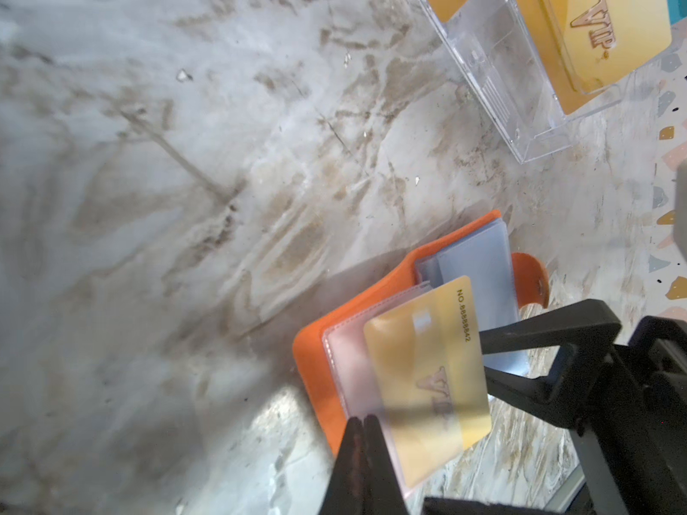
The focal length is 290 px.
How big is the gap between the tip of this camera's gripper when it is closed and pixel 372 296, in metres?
0.049

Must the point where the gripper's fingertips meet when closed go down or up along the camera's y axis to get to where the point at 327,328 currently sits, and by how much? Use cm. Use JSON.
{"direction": "up", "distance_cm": 3.0}

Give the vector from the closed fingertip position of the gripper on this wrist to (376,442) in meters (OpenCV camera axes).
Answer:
(0.004, -0.007, -0.014)

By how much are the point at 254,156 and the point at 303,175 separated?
19 mm

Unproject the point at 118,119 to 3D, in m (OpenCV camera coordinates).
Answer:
(-0.061, -0.035, 0.085)

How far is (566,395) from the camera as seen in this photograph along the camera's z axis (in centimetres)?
13.2

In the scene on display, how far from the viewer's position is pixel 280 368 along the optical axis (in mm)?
111

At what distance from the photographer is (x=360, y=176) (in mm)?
129

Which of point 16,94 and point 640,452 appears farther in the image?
point 640,452

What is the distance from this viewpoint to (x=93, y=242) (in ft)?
0.270

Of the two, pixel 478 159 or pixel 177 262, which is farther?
pixel 478 159

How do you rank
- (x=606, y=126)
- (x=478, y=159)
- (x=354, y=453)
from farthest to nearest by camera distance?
1. (x=606, y=126)
2. (x=478, y=159)
3. (x=354, y=453)

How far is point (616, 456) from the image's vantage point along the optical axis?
4.45 inches

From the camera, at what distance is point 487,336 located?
0.438 ft

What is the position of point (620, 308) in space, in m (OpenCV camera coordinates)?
(0.390, 0.067, 0.379)

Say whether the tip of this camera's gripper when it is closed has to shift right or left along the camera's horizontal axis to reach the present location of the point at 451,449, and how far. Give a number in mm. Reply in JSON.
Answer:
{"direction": "right", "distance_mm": 47}

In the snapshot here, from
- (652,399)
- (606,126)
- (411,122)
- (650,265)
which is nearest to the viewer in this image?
(652,399)

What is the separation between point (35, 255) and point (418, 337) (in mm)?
119

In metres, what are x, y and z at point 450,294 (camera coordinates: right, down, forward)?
(0.046, 0.015, 0.121)

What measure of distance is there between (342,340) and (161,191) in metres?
0.073

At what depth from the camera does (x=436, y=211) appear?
15.8cm

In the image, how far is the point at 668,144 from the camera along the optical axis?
0.504 m

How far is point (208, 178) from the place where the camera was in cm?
9.7

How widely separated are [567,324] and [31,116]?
0.626 ft

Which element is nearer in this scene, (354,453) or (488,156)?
(354,453)

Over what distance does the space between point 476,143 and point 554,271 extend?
0.497 feet

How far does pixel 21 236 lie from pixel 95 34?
0.052 metres
